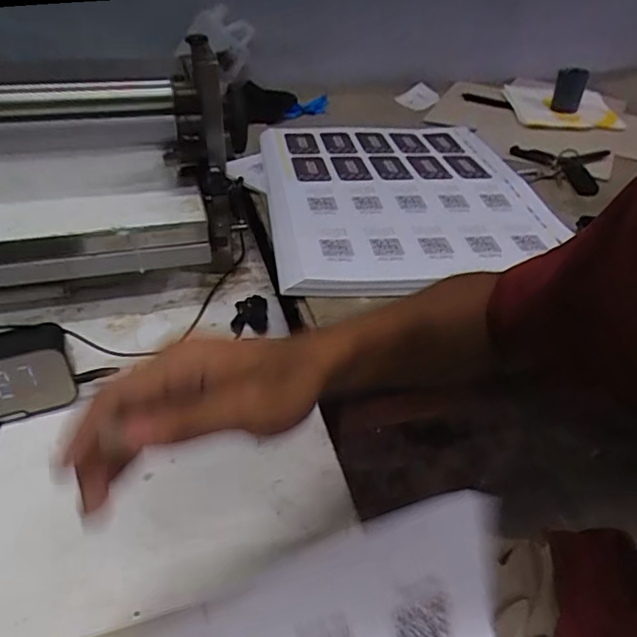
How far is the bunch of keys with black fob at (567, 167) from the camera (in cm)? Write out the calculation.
Endpoints: (509, 152), (612, 157)
Actual span ≈ 15.3 cm
Apparent span = √((612 - 509)² + (157 - 152)²) = 103 px
Focal length ≈ 560 px
Distance from the camera = focal length × actual span / apparent span = 560 × 15.3 / 103 = 83.2 cm
